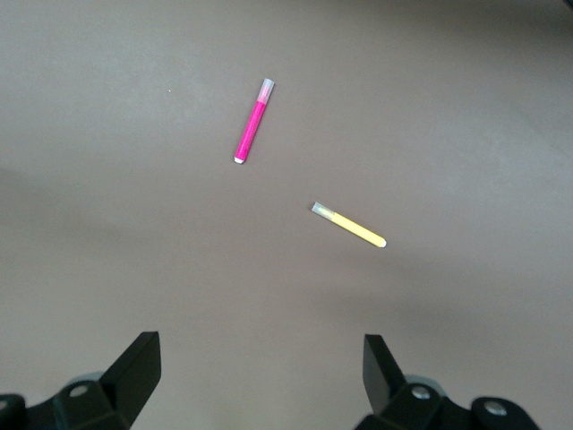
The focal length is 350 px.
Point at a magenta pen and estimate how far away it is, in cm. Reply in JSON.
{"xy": [260, 107], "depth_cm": 53.3}
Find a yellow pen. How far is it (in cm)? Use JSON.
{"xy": [323, 210], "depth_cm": 56.1}
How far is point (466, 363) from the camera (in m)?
0.60
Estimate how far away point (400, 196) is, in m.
0.56
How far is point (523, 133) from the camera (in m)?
0.54
